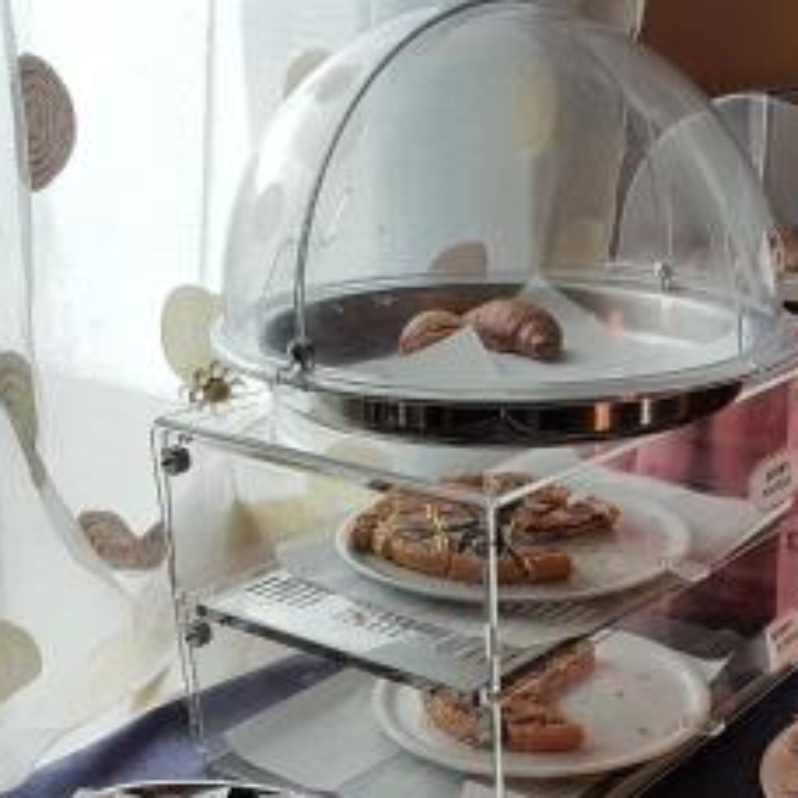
depth at the metal serving tray at (519, 404) (m)	1.33
farthest of the spot at pixel (57, 47) and the spot at pixel (449, 180)	spot at pixel (449, 180)
range to the plate of cookies at (530, 551) (m)	1.49
the spot at pixel (64, 194) distance to camera (m)	1.41
depth of the spot at pixel (54, 614) (m)	1.48
